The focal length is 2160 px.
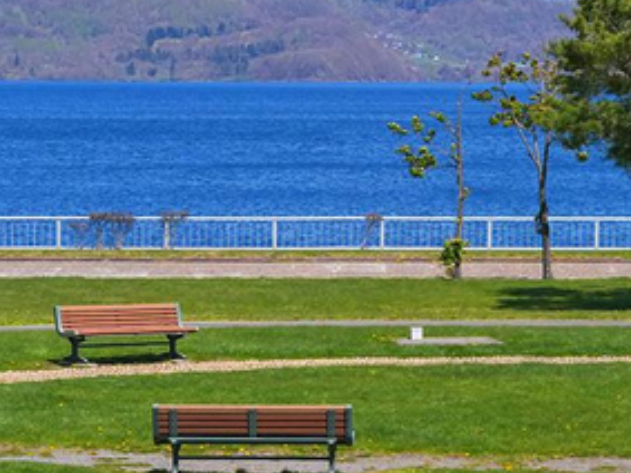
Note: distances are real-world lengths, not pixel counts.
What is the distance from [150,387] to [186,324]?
8.14 m

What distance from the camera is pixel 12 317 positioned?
35.7 meters

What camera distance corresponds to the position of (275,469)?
838 inches

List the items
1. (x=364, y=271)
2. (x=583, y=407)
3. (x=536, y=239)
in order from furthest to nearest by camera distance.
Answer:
(x=536, y=239) > (x=364, y=271) > (x=583, y=407)

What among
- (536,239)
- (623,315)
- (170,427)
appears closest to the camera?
(170,427)

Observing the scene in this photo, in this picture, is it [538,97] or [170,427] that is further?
[538,97]

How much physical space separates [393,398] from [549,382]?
2.39 metres

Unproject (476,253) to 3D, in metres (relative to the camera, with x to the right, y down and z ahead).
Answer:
(3.85, 0.41, 51.77)

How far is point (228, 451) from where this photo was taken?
73.3ft

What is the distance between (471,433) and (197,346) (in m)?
8.55

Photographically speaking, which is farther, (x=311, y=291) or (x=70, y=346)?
(x=311, y=291)

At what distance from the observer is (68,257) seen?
164 ft

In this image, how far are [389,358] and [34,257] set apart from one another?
2166 cm

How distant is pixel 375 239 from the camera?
68.8 m

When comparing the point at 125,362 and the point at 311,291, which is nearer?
the point at 125,362

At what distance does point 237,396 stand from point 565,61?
17009 millimetres

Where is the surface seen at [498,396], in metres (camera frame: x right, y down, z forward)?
(2.19, 1.91, 25.85)

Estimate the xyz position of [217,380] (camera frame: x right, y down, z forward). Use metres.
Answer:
(-1.21, 1.78, 27.14)

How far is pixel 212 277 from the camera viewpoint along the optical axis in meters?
43.8

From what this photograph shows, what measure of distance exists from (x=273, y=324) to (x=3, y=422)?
35.3 ft

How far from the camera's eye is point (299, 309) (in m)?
37.5

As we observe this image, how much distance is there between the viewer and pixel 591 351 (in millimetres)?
30991

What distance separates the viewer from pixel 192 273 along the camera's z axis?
45.4m
